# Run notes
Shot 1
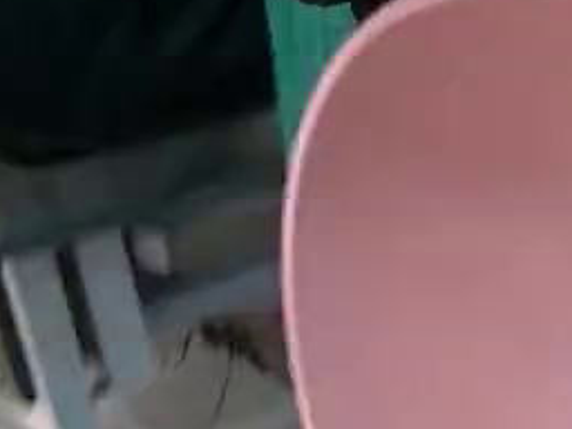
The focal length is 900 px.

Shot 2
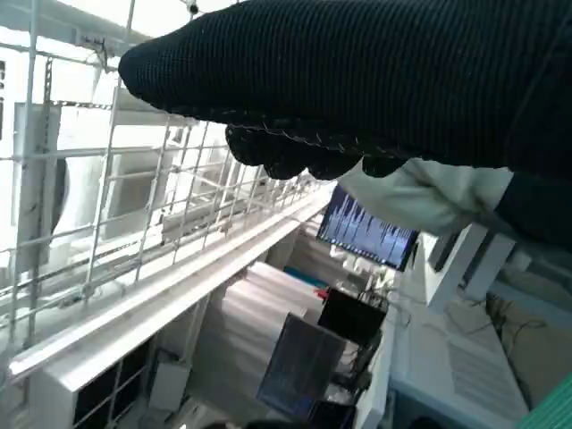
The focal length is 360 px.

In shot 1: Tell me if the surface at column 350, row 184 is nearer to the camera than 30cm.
yes

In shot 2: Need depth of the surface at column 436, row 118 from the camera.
5.7cm or so.

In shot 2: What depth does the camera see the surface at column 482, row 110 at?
Roughly 5.3cm from the viewpoint.

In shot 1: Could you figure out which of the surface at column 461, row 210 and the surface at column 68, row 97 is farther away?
I'd go with the surface at column 68, row 97.

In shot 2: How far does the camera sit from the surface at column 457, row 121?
It's roughly 5.5cm from the lens.

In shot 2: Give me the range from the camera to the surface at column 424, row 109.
5.7cm, roughly.

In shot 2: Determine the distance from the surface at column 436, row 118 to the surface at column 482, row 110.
roughly 0.6cm

